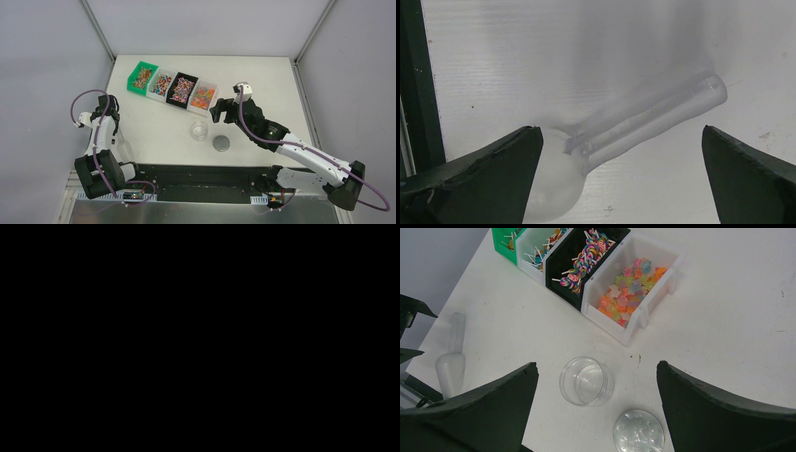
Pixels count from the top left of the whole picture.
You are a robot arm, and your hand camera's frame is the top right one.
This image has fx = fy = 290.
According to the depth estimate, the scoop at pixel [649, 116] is 22.2 centimeters from the camera.
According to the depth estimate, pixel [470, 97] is 21.2 centimeters from the camera.
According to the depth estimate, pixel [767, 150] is 23.5 centimeters from the camera.
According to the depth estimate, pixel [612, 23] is 20.0 centimeters from the camera.
